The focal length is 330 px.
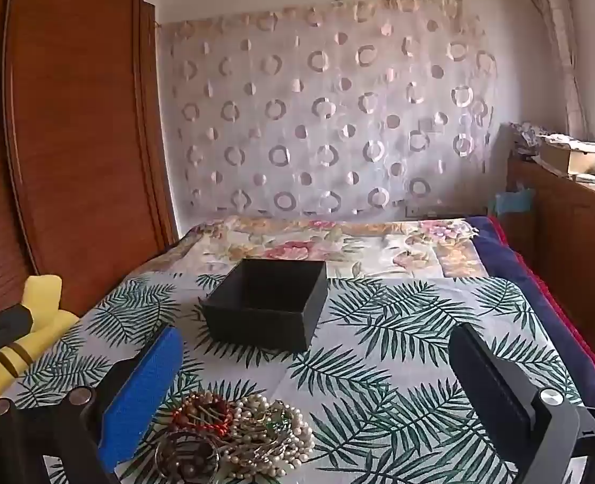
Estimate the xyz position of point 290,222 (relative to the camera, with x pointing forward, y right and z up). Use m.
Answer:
(1.625, -0.037, 0.099)

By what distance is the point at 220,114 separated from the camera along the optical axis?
7.034ft

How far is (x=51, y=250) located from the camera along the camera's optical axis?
842mm

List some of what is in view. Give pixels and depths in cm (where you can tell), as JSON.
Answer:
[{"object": "leaf-print cloth", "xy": [424, 409], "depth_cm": 26.2}, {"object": "metal bangle", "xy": [187, 460]}]

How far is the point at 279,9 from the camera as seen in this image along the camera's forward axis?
5.926ft

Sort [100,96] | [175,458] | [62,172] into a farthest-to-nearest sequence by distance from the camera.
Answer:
[100,96]
[62,172]
[175,458]

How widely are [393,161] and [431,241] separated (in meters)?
0.94

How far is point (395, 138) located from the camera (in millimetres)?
1998

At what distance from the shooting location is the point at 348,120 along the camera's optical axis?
2.01m

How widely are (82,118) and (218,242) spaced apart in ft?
2.55

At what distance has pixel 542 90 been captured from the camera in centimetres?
162.0

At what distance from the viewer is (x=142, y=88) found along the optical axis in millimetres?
1253

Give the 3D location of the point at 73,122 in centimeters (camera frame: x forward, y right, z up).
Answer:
(89.9, -79.5, 41.1)

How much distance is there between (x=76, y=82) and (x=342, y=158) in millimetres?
1652

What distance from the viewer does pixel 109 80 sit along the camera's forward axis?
1047 mm

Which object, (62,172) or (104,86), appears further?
(104,86)

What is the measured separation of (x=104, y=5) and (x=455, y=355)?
1.51 metres
